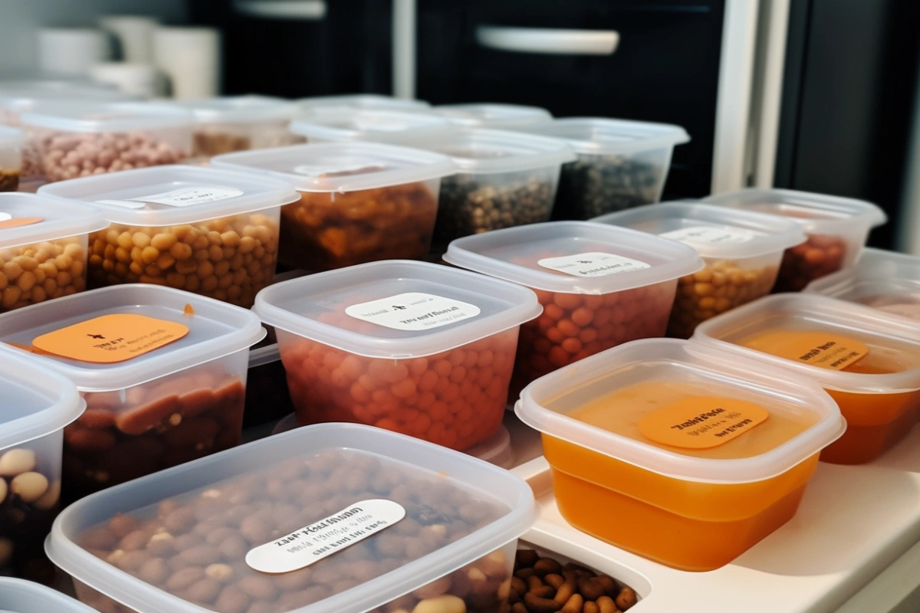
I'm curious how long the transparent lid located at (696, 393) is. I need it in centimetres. 15.3 centimeters
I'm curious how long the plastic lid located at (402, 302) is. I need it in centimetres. 14.4 centimeters
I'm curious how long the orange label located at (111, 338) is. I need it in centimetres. 7.1 centimeters
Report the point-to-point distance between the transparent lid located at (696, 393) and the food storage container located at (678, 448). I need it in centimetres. 7.4 centimeters
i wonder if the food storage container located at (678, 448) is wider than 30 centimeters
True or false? false
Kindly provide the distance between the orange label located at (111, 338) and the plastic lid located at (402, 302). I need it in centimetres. 14.7 centimeters
